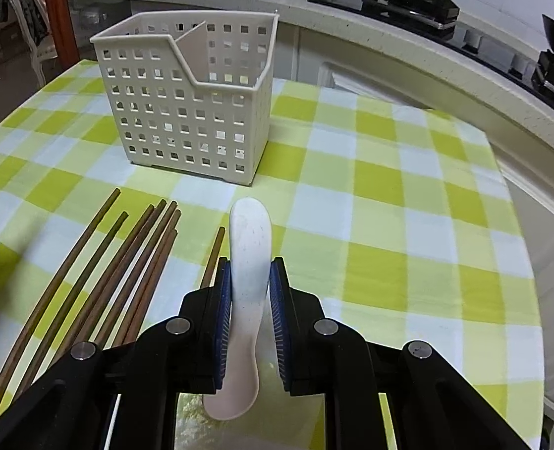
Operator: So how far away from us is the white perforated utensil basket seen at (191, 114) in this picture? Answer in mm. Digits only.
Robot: 237
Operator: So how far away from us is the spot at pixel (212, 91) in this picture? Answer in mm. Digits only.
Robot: 216
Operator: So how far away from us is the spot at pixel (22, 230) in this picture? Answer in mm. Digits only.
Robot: 235
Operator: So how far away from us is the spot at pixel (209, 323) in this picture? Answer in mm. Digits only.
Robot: 82
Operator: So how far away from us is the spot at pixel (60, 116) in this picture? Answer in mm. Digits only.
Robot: 362
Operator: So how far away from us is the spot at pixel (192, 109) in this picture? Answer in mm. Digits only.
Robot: 233
